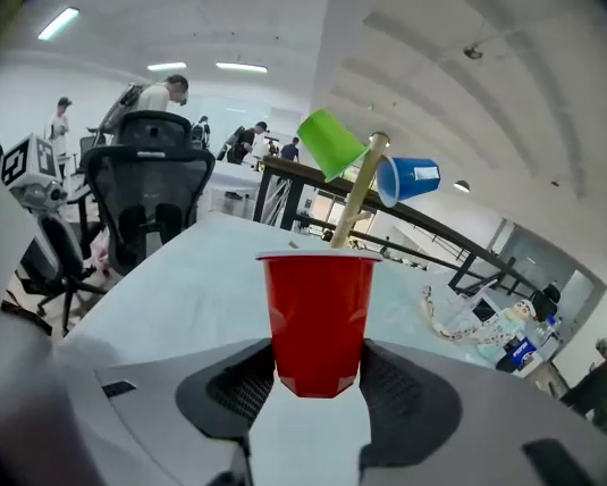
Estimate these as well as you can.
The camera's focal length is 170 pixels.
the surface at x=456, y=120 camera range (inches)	104.2
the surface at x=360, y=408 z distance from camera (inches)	7.4
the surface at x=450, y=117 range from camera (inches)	104.6
